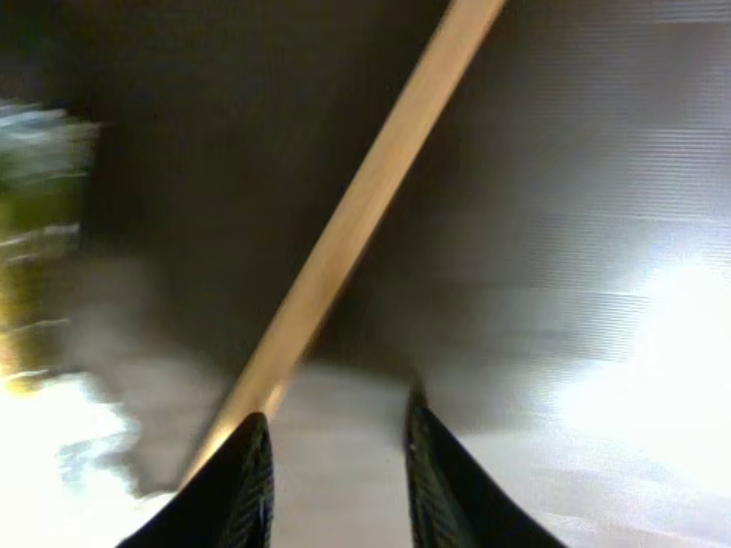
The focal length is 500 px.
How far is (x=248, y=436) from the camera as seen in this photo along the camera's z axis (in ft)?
0.260

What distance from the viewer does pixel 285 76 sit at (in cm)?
7.4

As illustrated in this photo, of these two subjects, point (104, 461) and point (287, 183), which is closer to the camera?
point (287, 183)

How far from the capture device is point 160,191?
0.285ft

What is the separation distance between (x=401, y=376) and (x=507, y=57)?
5.8cm

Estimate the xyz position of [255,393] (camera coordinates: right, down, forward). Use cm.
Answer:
(-2.4, 2.5, 10.4)

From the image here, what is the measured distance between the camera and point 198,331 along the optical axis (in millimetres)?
100

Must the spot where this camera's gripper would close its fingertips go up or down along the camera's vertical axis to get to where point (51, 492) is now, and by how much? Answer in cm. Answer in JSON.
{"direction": "down", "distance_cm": 2.0}

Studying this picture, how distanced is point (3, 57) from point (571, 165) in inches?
3.75

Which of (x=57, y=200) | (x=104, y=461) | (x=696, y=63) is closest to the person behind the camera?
(x=696, y=63)

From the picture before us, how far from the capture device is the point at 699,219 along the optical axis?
74 mm

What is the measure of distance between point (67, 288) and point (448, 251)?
3.11 inches

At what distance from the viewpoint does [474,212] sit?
80 millimetres

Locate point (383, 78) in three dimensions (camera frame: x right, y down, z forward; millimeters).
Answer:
(3, -29, 73)

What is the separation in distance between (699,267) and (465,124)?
41 mm

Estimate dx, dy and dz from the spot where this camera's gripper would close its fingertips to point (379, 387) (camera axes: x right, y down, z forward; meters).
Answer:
(0.010, -0.012, 0.003)

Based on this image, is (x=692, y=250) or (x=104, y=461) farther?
(x=104, y=461)

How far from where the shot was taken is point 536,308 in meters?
0.085

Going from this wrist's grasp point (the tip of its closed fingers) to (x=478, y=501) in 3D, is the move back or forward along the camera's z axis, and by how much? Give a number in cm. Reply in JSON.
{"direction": "back", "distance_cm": 3.3}

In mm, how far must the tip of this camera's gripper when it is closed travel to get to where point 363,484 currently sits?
21

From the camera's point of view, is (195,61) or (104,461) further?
(104,461)

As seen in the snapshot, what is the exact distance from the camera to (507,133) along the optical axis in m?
0.074

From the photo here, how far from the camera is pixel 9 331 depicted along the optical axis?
0.324 ft

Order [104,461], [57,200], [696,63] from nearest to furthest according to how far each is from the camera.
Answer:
[696,63]
[57,200]
[104,461]

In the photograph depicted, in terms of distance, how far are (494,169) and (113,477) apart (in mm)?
115

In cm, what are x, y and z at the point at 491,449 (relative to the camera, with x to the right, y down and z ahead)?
(2.4, 3.4, 9.8)

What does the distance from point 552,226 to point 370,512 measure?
7.6 centimetres
